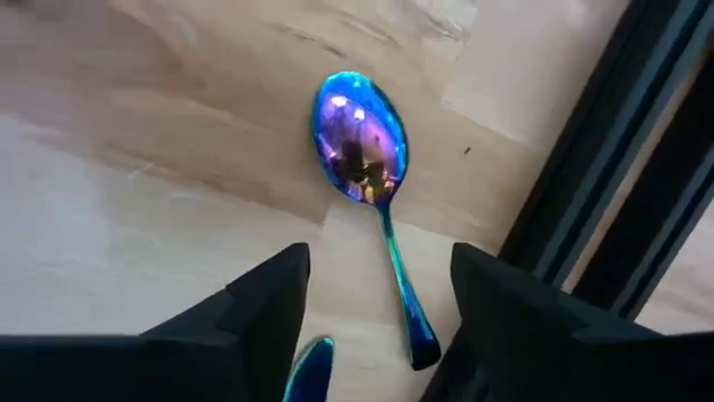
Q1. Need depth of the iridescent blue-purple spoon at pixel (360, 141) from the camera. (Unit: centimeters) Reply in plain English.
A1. The camera is separated from the iridescent blue-purple spoon at pixel (360, 141) by 12.3 centimetres.

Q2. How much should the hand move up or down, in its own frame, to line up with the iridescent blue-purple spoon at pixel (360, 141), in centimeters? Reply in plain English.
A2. Measured in the wrist cam image, the iridescent blue-purple spoon at pixel (360, 141)'s vertical distance from the end effector's aim line is 3.2 centimetres up.

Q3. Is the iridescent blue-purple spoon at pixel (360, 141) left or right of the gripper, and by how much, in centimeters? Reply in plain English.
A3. The lateral offset of the iridescent blue-purple spoon at pixel (360, 141) from the gripper fingertips is 0.9 centimetres left.

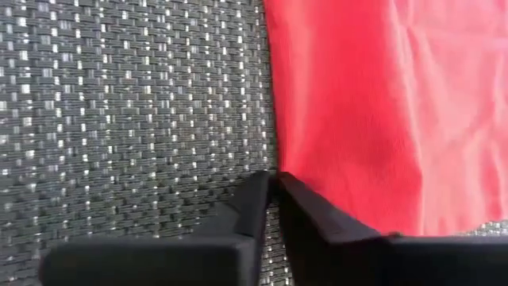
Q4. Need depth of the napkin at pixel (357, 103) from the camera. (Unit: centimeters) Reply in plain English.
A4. The camera is separated from the napkin at pixel (357, 103) by 11.7 centimetres.

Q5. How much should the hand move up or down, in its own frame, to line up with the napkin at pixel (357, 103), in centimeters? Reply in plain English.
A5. Measured in the wrist cam image, the napkin at pixel (357, 103)'s vertical distance from the end effector's aim line is 3.2 centimetres up.

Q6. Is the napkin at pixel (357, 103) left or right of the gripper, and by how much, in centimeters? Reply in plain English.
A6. The lateral offset of the napkin at pixel (357, 103) from the gripper fingertips is 3.7 centimetres right.

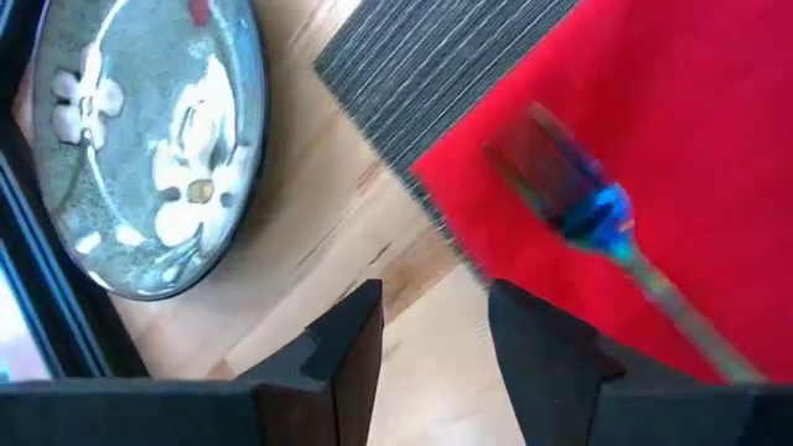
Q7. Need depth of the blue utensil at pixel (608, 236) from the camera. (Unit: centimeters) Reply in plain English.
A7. The camera is separated from the blue utensil at pixel (608, 236) by 13.9 centimetres.

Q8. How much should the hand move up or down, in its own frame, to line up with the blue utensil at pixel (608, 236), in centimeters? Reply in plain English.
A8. Measured in the wrist cam image, the blue utensil at pixel (608, 236)'s vertical distance from the end effector's aim line is 0.5 centimetres up.

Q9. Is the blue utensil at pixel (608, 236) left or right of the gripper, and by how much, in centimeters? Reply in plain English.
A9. The lateral offset of the blue utensil at pixel (608, 236) from the gripper fingertips is 6.3 centimetres right.

